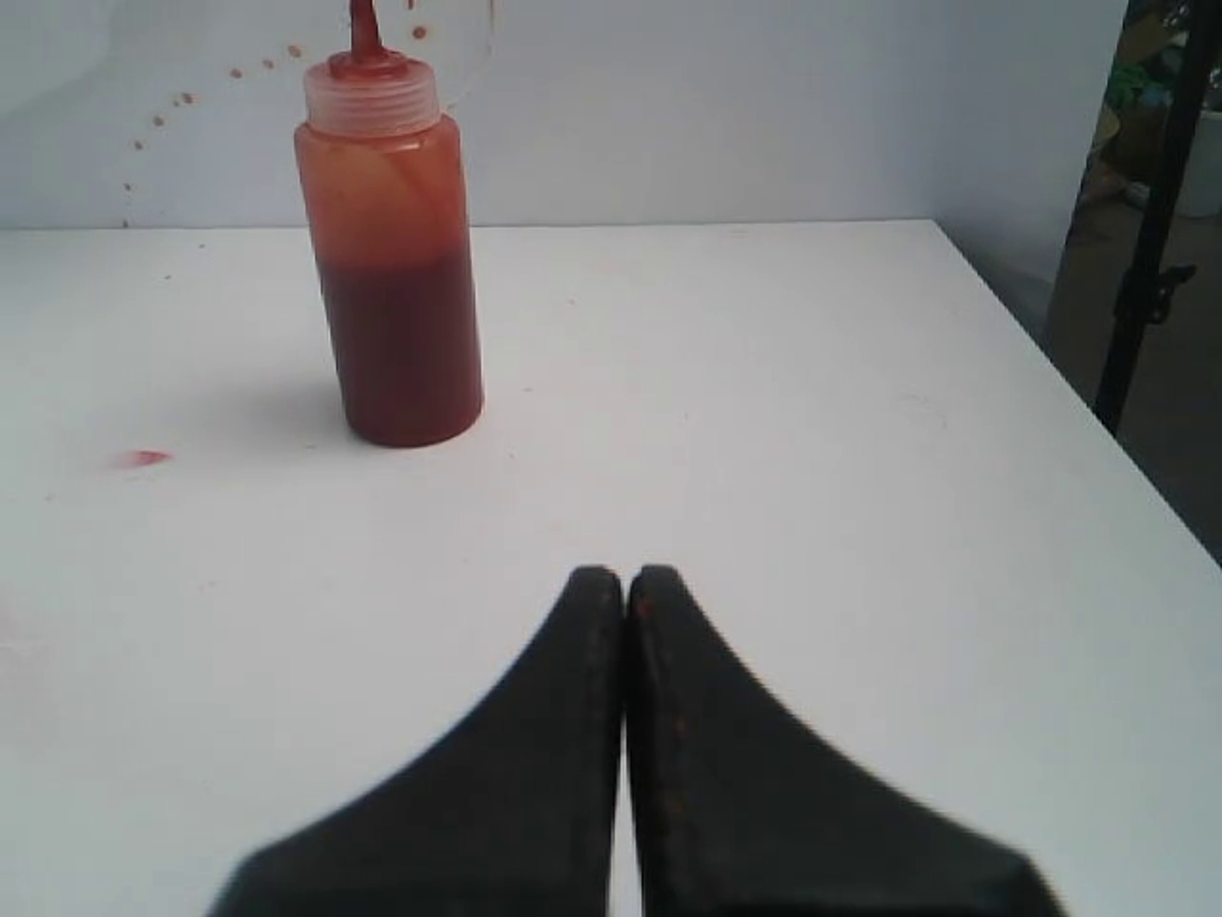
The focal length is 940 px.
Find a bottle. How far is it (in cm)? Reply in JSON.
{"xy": [379, 157], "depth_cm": 41.0}
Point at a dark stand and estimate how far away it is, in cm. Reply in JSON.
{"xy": [1142, 304], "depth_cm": 74.1}
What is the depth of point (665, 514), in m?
0.420
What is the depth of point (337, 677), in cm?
34.4
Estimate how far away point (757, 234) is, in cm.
68.9
